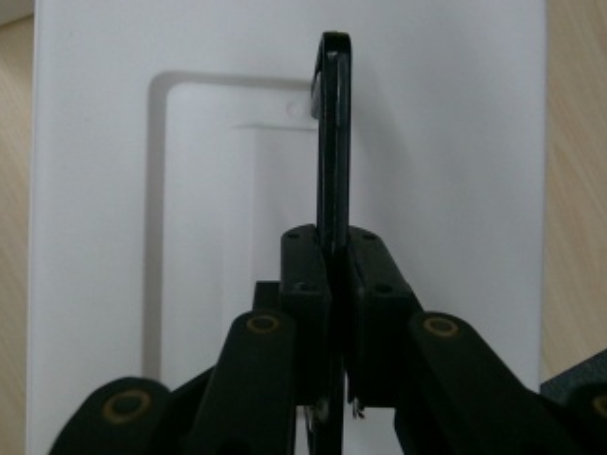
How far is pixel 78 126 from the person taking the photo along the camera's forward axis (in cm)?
11.7

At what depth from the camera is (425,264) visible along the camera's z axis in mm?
142

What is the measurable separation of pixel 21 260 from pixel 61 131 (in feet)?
0.47

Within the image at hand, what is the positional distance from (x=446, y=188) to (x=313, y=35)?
6.6cm

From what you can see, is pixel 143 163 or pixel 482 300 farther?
pixel 482 300

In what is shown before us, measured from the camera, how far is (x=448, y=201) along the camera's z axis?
0.14 m

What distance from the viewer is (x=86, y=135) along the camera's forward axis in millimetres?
118

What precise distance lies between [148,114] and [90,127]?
17 millimetres

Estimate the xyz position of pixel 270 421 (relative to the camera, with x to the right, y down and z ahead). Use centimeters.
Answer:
(-0.4, 2.4, 5.1)

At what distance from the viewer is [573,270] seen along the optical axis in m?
0.26

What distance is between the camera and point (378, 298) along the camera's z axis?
0.07 m

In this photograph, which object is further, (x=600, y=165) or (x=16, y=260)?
(x=600, y=165)

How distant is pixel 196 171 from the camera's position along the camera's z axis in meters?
0.13

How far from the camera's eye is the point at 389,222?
0.451ft

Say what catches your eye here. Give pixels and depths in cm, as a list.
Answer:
- lid [442, 143]: 13.9 cm
- thin handle [334, 133]: 8.7 cm

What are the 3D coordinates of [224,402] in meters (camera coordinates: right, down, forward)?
(-0.010, 0.023, 0.053)

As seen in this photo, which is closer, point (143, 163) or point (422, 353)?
point (422, 353)

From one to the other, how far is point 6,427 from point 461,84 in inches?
11.21
